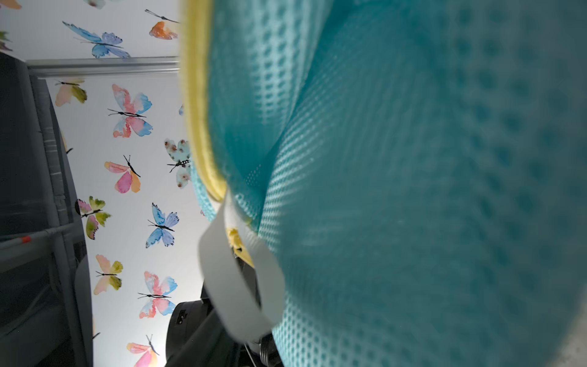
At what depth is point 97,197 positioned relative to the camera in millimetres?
647

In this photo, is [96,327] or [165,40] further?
[96,327]

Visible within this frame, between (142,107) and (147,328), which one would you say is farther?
(147,328)

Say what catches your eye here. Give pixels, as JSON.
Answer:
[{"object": "white ribbon", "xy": [228, 279]}]

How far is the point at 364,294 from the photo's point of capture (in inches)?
2.54

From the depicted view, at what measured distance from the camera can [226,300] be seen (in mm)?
70

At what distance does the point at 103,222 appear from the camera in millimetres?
658

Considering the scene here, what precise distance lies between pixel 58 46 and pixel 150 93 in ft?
0.639

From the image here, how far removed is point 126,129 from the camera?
0.629 m

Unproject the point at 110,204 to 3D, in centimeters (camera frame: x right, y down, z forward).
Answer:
(-59.1, 6.5, 65.4)

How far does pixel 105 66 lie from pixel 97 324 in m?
0.745

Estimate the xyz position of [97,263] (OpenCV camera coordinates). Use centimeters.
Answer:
(-63.9, 24.5, 66.4)

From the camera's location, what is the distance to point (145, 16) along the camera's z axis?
43.6 cm

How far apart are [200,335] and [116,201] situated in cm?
79.9

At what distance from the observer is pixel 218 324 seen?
0.070 meters

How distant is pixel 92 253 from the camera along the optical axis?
661 mm

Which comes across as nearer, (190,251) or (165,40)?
(165,40)

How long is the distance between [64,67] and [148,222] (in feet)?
1.504
